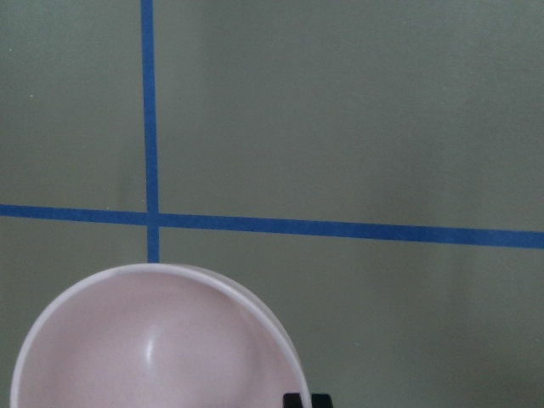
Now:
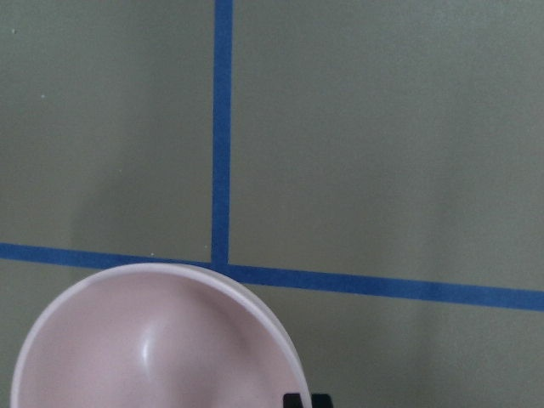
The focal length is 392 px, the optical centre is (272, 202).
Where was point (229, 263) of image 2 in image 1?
[160, 211]
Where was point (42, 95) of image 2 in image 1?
[31, 96]
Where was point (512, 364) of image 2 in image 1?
[357, 279]
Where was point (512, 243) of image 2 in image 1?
[352, 187]
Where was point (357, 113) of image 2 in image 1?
[240, 97]
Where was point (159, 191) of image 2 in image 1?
[110, 161]
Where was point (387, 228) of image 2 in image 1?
[264, 180]
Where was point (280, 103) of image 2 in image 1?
[188, 92]
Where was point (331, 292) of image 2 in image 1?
[228, 230]
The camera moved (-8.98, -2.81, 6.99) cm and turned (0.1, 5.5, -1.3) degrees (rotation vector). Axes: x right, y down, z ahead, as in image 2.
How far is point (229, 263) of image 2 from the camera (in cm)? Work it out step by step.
Match in image 1: (160, 211)
Lens distortion: small
Corrected for the turn = (160, 211) rotated by (-0.1, -5.5, 1.3) degrees = (118, 209)
Shift in x = 118 − 229 = -111 px
Pixels from centre = 118 − 272 = -154 px
Depth = (focal length × move right − pixels from centre × move ahead) / shift = (392 × (-8.98) − (-154) × 6.99) / (-111) = (-3520.16 − (-1076.46)) / (-111) = -2443.7 / (-111) = 22.0 cm
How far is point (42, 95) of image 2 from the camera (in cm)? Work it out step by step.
Match in image 1: (31, 96)
Lens distortion: small
Corrected for the turn = (31, 96) rotated by (-0.1, -5.5, 1.3) degrees = (-21, 83)
Shift in x = -21 − 42 = -63 px
Pixels from centre = -21 − 272 = -293 px
Depth = (focal length × move right − pixels from centre × move ahead) / shift = (392 × (-8.98) − (-293) × 6.99) / (-63) = (-3520.16 − (-2048.07)) / (-63) = -1472.09 / (-63) = 23.4 cm
